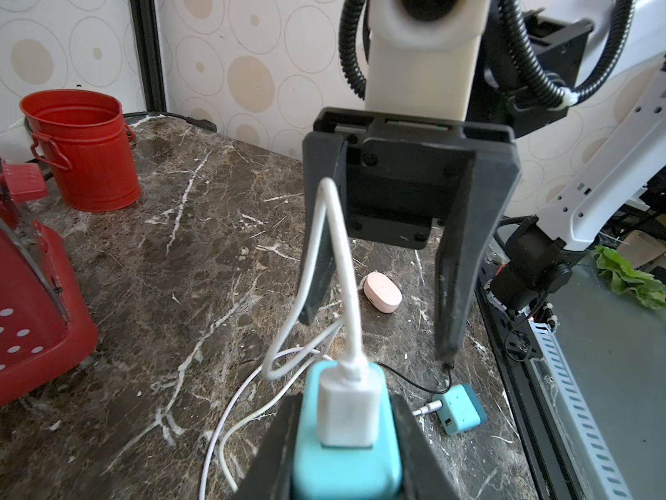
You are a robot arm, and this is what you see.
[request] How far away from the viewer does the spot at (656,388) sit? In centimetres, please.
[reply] Somewhere near 44.1 centimetres.
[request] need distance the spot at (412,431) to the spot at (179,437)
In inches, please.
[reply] That's roughly 10.3 inches.
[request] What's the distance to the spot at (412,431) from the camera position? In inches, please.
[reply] 2.9 inches, roughly.
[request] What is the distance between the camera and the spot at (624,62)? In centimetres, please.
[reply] That's 21.0 centimetres.
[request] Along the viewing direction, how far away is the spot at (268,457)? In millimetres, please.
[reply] It's 67 millimetres away.
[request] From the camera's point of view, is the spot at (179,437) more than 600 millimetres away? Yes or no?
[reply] no
